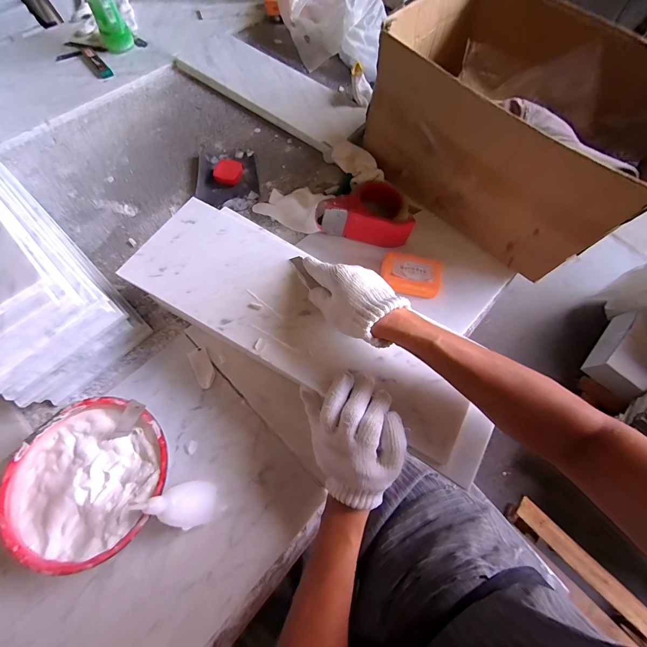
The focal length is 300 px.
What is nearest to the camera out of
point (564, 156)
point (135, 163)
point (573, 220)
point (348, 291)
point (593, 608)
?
point (348, 291)

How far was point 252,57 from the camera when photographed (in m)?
0.72

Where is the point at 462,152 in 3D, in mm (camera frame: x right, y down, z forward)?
(207, -254, 447)

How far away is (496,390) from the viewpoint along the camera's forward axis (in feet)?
0.91

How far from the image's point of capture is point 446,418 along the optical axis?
0.34m

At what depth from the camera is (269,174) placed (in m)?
0.60

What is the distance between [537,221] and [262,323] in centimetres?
42.0

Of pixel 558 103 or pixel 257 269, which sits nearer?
pixel 257 269

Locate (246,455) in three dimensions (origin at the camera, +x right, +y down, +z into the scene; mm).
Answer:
(-100, 171, 387)

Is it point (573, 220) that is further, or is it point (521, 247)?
point (521, 247)

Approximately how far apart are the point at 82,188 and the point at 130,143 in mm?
138

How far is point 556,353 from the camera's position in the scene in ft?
4.23

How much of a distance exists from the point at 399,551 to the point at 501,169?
21.02 inches

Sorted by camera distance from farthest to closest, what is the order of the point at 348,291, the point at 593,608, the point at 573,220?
the point at 593,608
the point at 573,220
the point at 348,291

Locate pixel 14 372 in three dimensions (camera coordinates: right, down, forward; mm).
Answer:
(-336, 53, 327)

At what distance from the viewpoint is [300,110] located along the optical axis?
65.4 cm

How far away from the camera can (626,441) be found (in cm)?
24.0

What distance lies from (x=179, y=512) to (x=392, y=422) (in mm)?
247

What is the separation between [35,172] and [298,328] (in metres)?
0.62

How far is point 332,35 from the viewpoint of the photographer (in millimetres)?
719

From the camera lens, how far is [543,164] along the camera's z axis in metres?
0.38

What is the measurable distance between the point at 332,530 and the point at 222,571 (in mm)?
140

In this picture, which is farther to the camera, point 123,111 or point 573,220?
point 123,111
